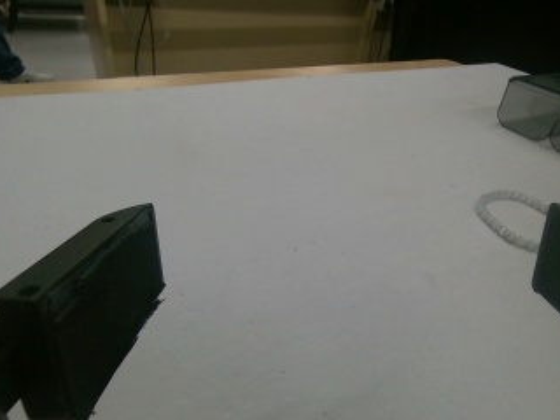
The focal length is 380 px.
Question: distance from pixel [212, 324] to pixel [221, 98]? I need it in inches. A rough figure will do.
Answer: approx. 11 in

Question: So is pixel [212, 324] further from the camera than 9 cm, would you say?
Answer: yes

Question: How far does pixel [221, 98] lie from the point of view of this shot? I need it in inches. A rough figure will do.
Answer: approx. 15 in

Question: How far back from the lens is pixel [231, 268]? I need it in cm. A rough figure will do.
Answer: approx. 19 cm

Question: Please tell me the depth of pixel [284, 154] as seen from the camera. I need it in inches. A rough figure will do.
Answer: approx. 12 in

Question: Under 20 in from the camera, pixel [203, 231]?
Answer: yes

